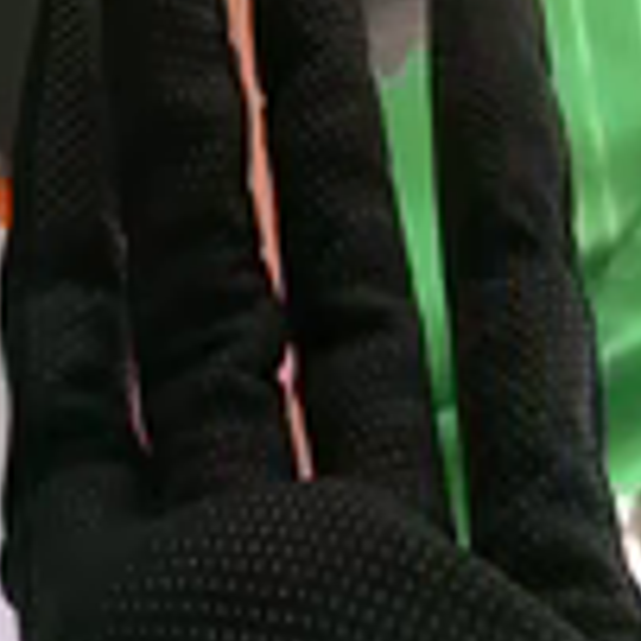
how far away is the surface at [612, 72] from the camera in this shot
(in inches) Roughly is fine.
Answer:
Looks like 55in.
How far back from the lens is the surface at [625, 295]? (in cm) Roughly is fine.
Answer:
That's 146cm.
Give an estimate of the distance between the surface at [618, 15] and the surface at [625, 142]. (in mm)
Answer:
It comes to 142mm.
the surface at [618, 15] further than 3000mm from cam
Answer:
nope
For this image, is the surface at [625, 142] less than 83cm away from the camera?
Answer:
nope
